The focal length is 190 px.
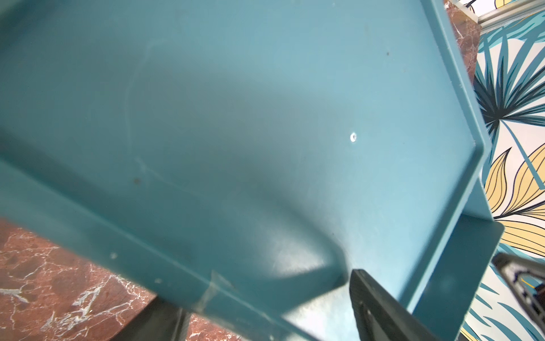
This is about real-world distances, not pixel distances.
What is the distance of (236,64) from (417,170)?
12.1 cm

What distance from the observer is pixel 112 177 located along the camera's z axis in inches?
2.27

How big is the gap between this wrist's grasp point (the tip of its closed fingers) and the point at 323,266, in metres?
0.027

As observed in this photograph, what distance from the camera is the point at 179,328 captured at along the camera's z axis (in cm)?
7.9

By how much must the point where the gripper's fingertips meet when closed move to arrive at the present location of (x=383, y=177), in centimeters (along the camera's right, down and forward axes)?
(6.2, -4.6, 1.1)

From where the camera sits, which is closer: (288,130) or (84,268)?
(288,130)

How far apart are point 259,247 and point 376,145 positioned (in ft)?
0.259

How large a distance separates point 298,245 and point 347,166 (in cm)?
4.4

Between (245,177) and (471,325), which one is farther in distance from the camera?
(471,325)

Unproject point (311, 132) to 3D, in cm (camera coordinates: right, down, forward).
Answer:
(1.8, -1.6, 8.6)

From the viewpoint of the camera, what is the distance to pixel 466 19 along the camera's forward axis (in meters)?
0.539

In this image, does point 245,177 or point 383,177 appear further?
point 383,177

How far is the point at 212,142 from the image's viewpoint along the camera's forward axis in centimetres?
6.7

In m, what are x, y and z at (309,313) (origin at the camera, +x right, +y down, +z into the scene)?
(0.019, 0.067, 0.095)

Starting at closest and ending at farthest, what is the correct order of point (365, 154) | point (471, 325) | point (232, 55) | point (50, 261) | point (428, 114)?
point (232, 55), point (365, 154), point (428, 114), point (50, 261), point (471, 325)

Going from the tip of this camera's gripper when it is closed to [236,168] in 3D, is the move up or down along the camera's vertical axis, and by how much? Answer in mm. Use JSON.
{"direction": "up", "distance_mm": 51}

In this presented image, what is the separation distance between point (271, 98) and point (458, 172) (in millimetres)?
154

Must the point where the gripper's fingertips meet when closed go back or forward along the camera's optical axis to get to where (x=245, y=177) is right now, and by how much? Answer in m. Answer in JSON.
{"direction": "back", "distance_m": 0.021}

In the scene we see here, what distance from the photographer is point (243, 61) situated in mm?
70

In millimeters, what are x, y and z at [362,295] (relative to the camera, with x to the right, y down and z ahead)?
(40, 51, 83)

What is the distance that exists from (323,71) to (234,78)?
0.138 feet

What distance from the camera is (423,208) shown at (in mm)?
124

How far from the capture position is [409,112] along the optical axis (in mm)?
113

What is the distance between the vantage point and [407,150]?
0.374ft

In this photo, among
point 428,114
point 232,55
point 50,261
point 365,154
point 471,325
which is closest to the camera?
point 232,55

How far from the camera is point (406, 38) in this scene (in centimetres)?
10.7

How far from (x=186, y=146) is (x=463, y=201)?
183 millimetres
